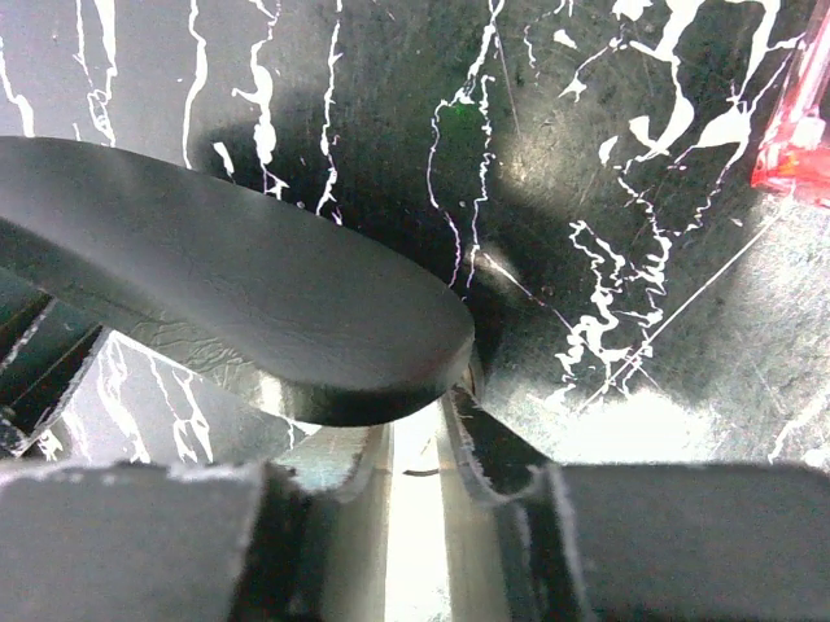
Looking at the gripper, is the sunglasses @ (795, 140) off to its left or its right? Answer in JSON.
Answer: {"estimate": "right"}
